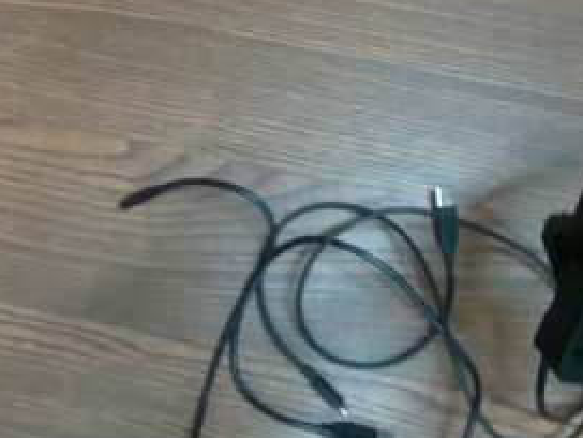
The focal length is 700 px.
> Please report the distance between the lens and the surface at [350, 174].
480 mm
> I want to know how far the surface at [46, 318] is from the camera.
456 mm
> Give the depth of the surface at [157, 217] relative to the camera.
469 mm
